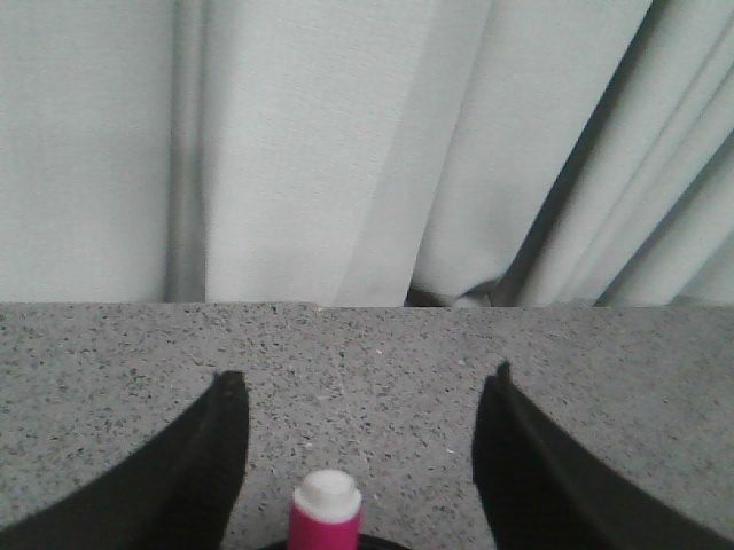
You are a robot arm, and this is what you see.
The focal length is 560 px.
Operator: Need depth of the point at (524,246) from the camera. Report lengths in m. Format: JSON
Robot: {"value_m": 0.424}
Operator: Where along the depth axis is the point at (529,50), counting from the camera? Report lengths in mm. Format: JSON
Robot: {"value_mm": 302}
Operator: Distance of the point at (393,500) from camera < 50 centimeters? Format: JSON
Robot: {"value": true}
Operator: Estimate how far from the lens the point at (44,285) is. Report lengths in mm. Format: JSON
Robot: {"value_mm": 268}
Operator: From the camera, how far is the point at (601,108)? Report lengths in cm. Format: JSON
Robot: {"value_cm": 35.2}
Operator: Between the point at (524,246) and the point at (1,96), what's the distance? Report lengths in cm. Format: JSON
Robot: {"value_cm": 33.6}
